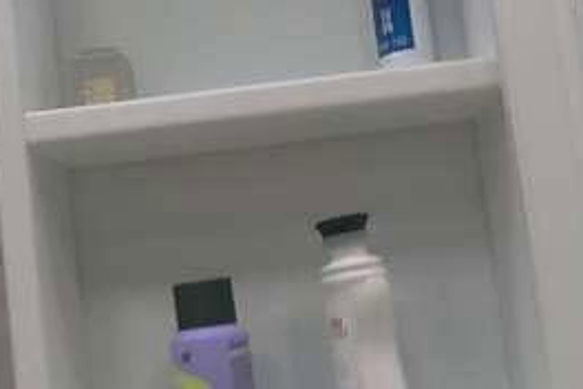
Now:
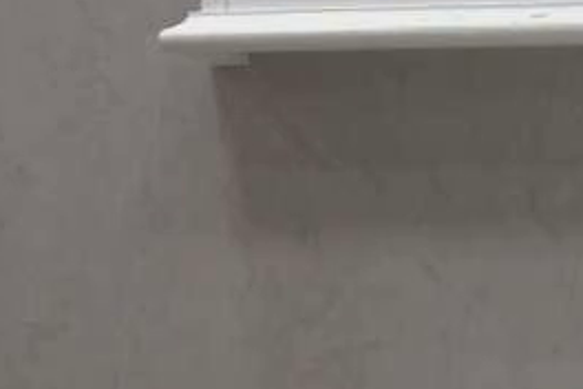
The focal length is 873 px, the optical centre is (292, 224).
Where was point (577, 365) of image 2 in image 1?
out of view
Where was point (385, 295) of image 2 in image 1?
out of view
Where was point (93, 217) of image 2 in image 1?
out of view
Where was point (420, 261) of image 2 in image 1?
out of view
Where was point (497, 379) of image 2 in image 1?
out of view
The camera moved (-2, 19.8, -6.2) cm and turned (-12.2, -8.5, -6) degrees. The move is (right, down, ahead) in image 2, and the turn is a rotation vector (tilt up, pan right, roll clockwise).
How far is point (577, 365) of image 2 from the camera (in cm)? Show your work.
Same point in image 1: out of view, so can't triangulate
Depth ≈ 63.2 cm
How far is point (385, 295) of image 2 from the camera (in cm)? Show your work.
Same point in image 1: out of view, so can't triangulate
Depth ≈ 64.8 cm
